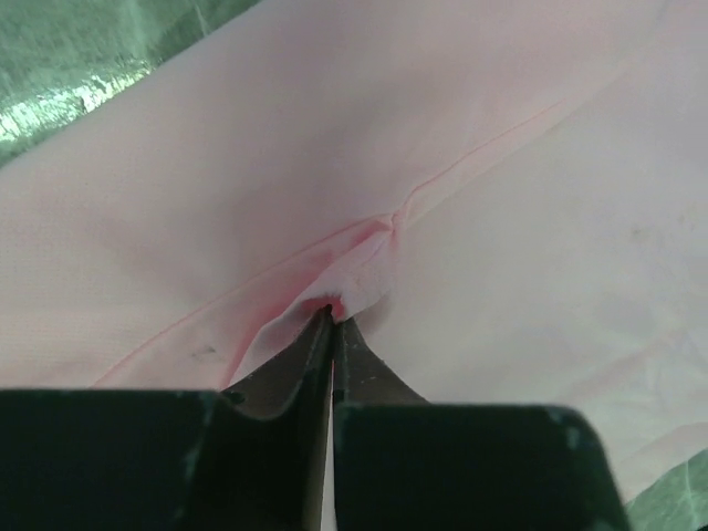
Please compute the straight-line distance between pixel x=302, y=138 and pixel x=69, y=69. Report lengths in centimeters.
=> Approximately 7.0 centimeters
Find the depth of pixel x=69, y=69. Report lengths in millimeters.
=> Approximately 123 millimeters
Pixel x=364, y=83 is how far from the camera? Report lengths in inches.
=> Approximately 5.8 inches
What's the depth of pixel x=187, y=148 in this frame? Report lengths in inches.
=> Approximately 5.4 inches
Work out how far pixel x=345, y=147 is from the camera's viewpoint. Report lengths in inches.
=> Approximately 6.0 inches
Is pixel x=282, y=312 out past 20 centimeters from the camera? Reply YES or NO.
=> NO
